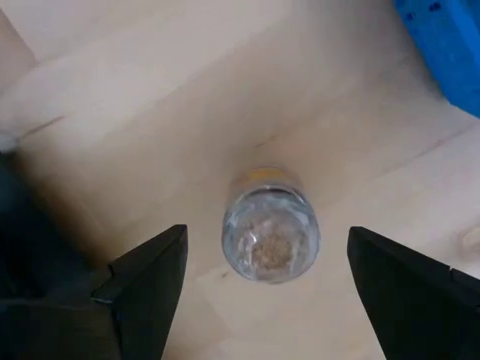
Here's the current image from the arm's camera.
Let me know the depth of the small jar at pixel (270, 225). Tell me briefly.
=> Around 12.0 cm.
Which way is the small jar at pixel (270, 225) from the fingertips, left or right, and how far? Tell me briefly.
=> It comes to 0.2 cm right.
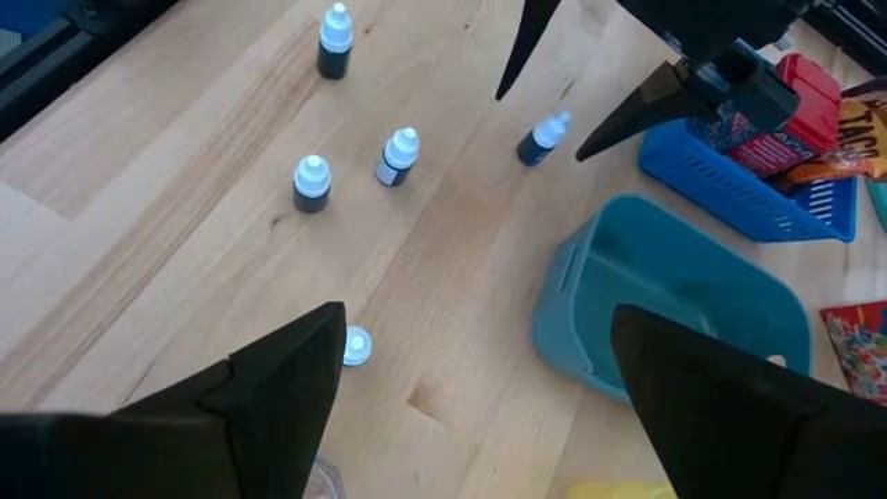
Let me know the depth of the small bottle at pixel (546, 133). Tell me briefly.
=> Around 27.9 cm.
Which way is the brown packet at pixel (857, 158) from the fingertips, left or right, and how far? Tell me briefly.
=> It comes to 27.7 cm right.
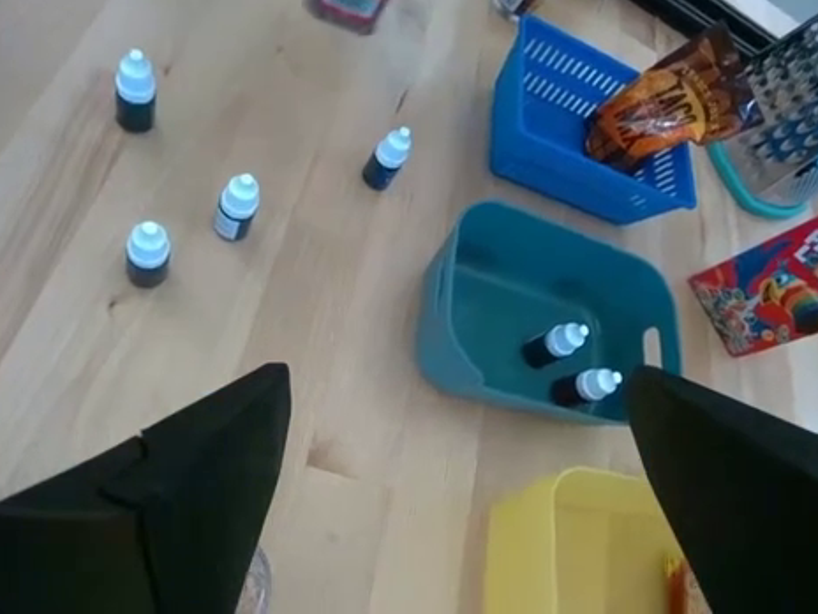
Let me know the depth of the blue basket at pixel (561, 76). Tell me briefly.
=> Around 44.4 cm.
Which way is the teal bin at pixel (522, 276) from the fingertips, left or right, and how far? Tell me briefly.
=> It comes to 6.1 cm right.
